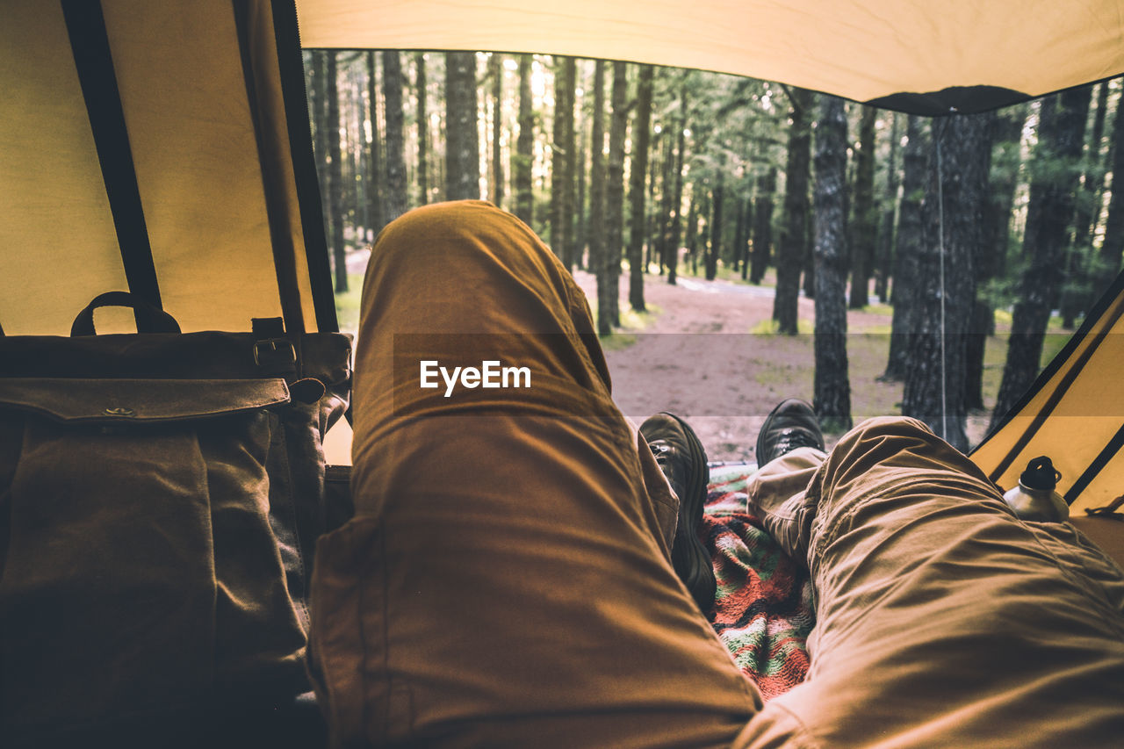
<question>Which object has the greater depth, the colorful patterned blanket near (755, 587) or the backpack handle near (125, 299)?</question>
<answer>The more distant is the colorful patterned blanket.</answer>
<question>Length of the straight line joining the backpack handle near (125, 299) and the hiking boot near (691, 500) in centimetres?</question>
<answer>Just about 76.2 centimetres.</answer>
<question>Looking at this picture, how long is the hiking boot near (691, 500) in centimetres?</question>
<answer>Around 29.9 centimetres, longest side.</answer>
